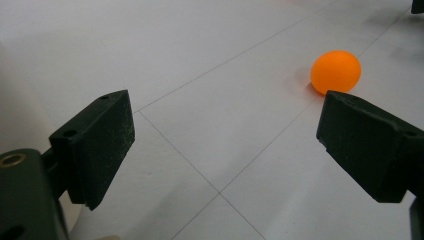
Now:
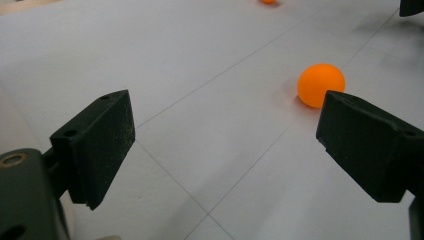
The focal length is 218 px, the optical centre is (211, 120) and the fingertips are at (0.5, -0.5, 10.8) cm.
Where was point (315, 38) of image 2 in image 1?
[327, 30]
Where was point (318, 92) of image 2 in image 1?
[333, 80]
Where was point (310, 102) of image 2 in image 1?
[323, 90]
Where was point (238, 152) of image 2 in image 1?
[249, 135]
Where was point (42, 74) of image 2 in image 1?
[49, 49]
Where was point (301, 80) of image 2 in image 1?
[315, 67]
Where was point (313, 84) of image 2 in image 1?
[328, 72]
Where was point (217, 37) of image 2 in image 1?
[227, 24]
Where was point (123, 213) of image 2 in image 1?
[132, 188]
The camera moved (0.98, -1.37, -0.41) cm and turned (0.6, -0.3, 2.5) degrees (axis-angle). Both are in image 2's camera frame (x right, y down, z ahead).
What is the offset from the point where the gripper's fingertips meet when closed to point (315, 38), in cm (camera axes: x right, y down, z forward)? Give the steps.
Same point in image 1: (327, 30)
Lens distortion: small
With the camera's turn undone = (327, 30) rotated by (-0.6, 0.3, -2.5) degrees = (324, 27)
Shift in y = 27 - 38 = -11 px
Pixels from centre = 27 - 120 = -93 px
Depth = (focal length * move down - pixels from centre * move ahead) / shift = (218 * (-1.37) - (-93) * (-0.41)) / (-11) = (-298.66 - 38.13) / (-11) = -336.79 / (-11) = 30.6 cm
Right of the camera = (x - centre x) * depth / focal length = (315 - 211) * 30.6 / 218 = 14.6 cm
Down from the camera = (y - centre y) * depth / focal length = (38 - 120) * 30.6 / 218 = -11.5 cm
Offset = (right, down, depth) - fingertips = (14.6, -11.5, 30.6) - (0.5, -0.5, 10.8) = (14.1, -11.0, 19.8) cm
Between the fingers? no
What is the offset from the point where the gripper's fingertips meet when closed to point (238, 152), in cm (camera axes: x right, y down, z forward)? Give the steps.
Same point in image 1: (249, 135)
Lens distortion: small
With the camera's turn undone = (249, 135) rotated by (-0.6, 0.3, -2.5) degrees = (251, 136)
Shift in y = 136 - 152 = -16 px
Pixels from centre = 136 - 120 = 16 px
Depth = (focal length * move down - pixels from centre * move ahead) / shift = (218 * (-1.37) - 16 * (-0.41)) / (-16) = (-298.66 - (-6.56)) / (-16) = -292.1 / (-16) = 18.3 cm
Right of the camera = (x - centre x) * depth / focal length = (238 - 211) * 18.3 / 218 = 2.3 cm
Down from the camera = (y - centre y) * depth / focal length = (152 - 120) * 18.3 / 218 = 2.7 cm
Offset = (right, down, depth) - fingertips = (2.3, 2.7, 18.3) - (0.5, -0.5, 10.8) = (1.8, 3.2, 7.5) cm
Between the fingers? no
